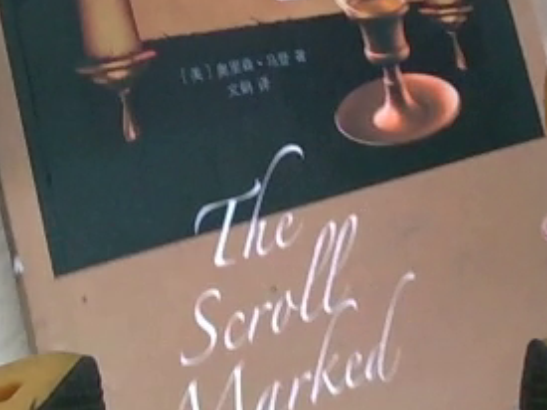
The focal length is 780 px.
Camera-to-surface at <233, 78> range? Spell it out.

seventeen centimetres

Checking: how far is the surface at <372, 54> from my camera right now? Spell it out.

nineteen centimetres

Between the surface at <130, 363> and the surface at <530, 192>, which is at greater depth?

the surface at <530, 192>

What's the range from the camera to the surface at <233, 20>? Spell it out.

seventeen centimetres

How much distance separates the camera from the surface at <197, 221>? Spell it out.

seventeen centimetres

